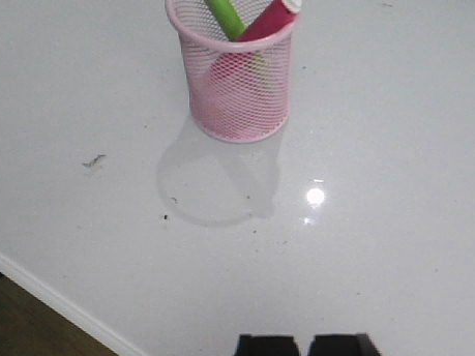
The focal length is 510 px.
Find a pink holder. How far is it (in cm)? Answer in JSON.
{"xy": [238, 80], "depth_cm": 34.7}
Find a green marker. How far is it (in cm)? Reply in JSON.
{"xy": [231, 26], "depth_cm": 36.5}
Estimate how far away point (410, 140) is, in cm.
41.9
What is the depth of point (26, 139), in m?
0.395
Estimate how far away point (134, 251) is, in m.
0.355
